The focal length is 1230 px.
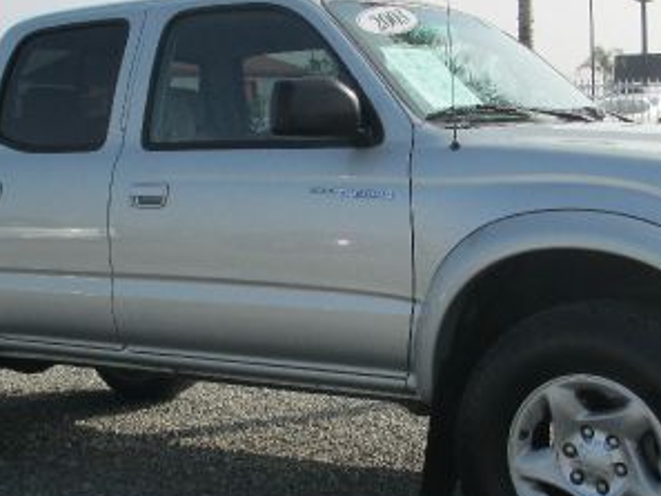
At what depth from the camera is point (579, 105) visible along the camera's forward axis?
469 centimetres

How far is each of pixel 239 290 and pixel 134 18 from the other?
127cm

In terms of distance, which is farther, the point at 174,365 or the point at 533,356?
the point at 174,365

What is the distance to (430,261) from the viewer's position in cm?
378

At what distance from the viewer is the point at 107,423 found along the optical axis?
6.24 metres

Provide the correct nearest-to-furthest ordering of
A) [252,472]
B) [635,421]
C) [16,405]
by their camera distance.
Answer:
[635,421], [252,472], [16,405]

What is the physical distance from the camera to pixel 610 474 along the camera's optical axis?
11.5ft

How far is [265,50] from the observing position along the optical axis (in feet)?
14.6

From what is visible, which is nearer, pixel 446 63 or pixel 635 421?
pixel 635 421

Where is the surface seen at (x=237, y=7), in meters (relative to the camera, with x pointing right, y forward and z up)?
(-0.34, 4.52, 0.88)

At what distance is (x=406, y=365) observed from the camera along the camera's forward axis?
3.90 meters

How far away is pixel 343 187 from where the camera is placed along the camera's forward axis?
397cm

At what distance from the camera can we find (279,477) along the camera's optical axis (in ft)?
16.7

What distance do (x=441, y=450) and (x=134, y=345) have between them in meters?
1.35

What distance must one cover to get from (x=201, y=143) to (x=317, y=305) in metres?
0.82

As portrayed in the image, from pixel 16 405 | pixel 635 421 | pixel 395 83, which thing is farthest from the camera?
pixel 16 405

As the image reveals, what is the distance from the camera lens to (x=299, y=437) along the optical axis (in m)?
5.77

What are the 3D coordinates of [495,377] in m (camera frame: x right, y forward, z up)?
(0.49, 3.60, -0.38)

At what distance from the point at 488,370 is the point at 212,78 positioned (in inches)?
64.0

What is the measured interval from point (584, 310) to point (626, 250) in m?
0.22

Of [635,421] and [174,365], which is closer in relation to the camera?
[635,421]

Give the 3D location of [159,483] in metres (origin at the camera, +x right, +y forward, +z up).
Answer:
(-0.70, 5.08, -0.97)

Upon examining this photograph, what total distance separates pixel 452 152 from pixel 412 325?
56 centimetres
